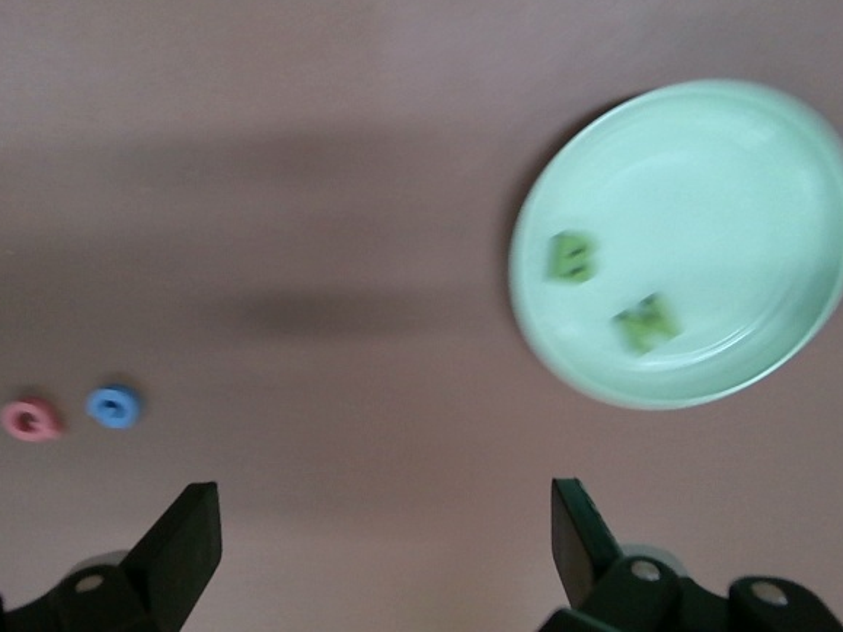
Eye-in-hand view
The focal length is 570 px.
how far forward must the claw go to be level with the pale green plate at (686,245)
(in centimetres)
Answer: The pale green plate at (686,245) is 19.3 centimetres ahead.
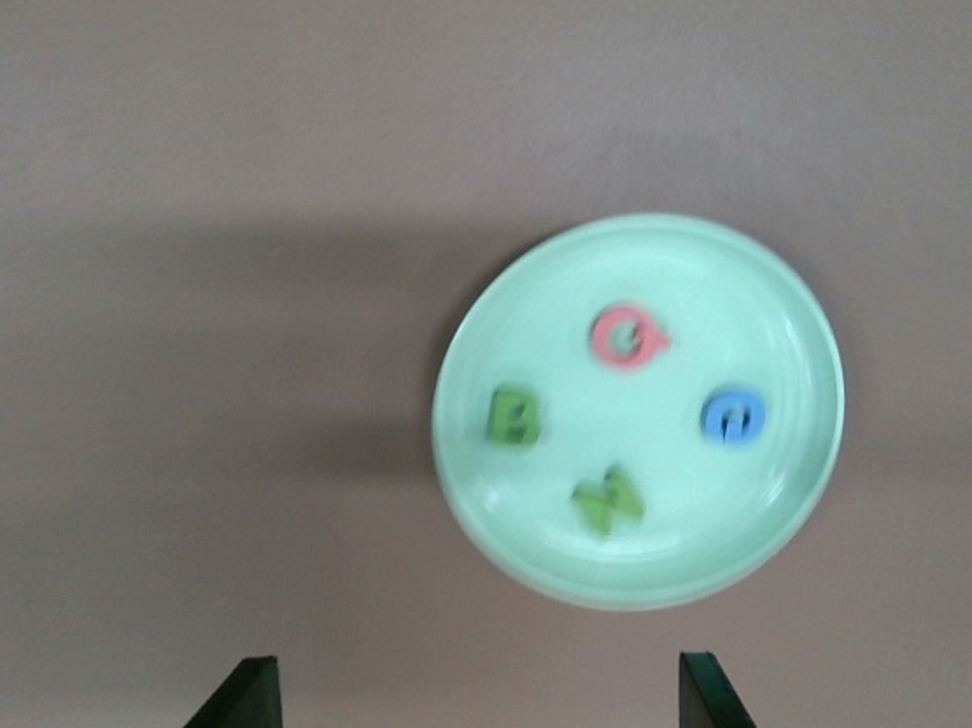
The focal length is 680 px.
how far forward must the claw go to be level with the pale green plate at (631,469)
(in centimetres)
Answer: The pale green plate at (631,469) is 19.7 centimetres ahead.
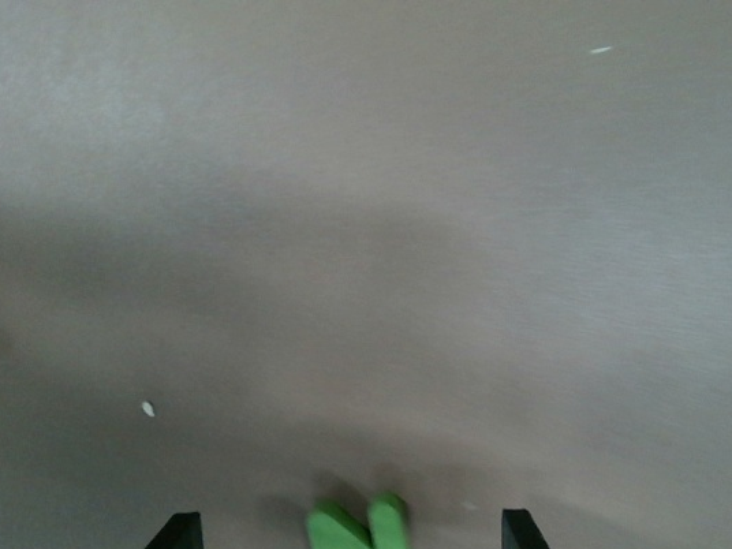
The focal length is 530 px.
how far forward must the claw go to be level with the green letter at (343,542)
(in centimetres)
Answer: The green letter at (343,542) is 0.6 centimetres ahead.
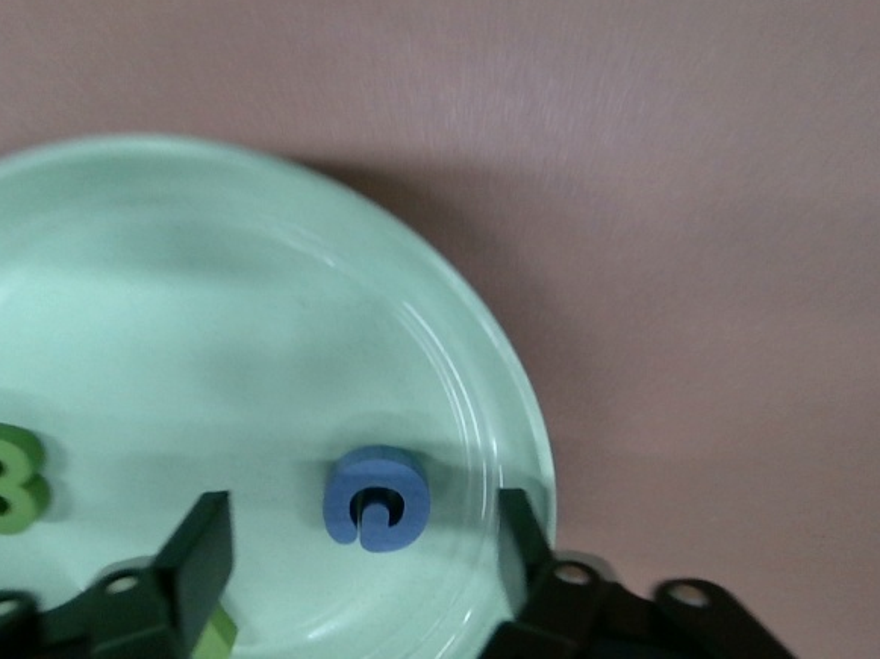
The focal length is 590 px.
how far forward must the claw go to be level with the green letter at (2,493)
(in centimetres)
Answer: The green letter at (2,493) is 0.7 centimetres ahead.
